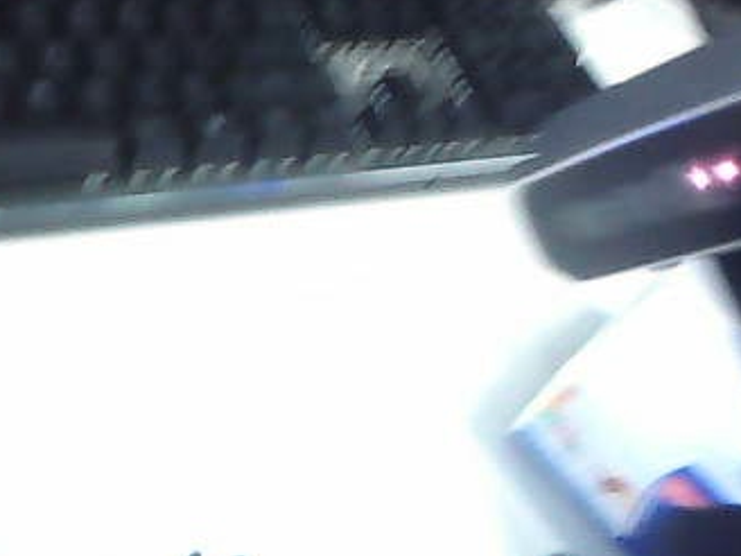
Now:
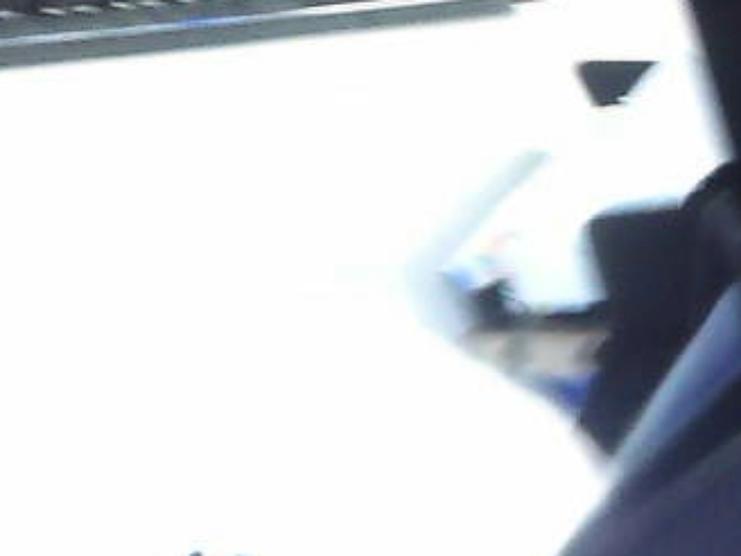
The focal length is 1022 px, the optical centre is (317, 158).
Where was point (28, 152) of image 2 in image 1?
[112, 309]
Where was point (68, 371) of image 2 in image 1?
[144, 523]
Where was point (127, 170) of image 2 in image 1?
[204, 326]
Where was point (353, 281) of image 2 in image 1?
[421, 438]
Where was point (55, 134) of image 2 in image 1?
[137, 292]
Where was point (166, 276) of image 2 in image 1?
[239, 430]
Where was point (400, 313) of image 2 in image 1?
[469, 471]
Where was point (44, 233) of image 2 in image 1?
[124, 387]
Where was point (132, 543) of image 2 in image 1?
out of view
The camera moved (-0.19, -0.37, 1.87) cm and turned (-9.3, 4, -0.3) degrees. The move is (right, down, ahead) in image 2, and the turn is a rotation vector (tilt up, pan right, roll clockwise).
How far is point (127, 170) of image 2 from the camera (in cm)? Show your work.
Same point in image 1: (204, 326)
Lens distortion: small
Without the rotation = (204, 326) rotated by (9.3, -4, 0.3) degrees = (133, 159)
Shift in y = 159 - 170 = -11 px
Pixels from centre = 159 - 158 = 1 px
Depth = (focal length × move down - pixels from centre × move ahead) / shift = (1022 × (-0.37) - 1 × 1.87) / (-11) = (-378.14 - 1.87) / (-11) = -380.01 / (-11) = 34.5 cm
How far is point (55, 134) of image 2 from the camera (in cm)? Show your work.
Same point in image 1: (137, 292)
Lens distortion: small
Without the rotation = (137, 292) rotated by (9.3, -4, 0.3) degrees = (64, 125)
Shift in x = 64 - 55 = 9 px, too small to triangulate
Depth by eye ≈ 33.6 cm
